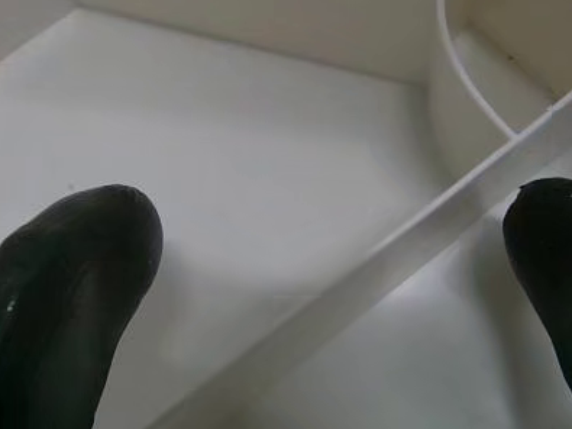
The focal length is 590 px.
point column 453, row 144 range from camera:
0.113 m
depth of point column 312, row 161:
0.122 m
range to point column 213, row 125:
0.131 m
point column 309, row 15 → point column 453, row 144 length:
0.040 m
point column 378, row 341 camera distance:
0.108 m
